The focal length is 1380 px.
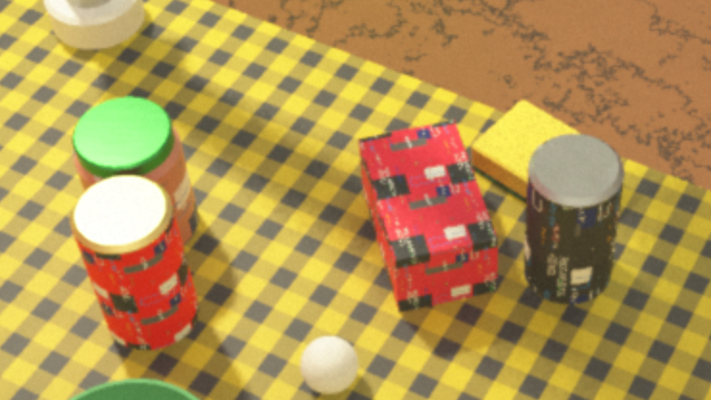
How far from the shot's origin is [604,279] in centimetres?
99.5

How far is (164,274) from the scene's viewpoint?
94.9cm

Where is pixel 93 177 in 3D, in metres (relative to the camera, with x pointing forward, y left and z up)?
(0.995, 0.182, 0.015)

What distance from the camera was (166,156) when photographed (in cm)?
99.5

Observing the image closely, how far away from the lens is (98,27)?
118.8cm

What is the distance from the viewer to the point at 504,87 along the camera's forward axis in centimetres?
210.6

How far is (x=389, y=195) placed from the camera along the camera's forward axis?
1.00 m

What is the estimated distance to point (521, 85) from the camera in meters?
2.11

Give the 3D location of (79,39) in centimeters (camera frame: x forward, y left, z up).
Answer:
(119.9, 22.9, 13.4)

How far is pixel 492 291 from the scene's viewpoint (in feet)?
3.34

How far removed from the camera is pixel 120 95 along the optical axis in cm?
117.4

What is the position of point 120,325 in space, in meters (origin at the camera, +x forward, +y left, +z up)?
(0.985, 0.163, -0.088)
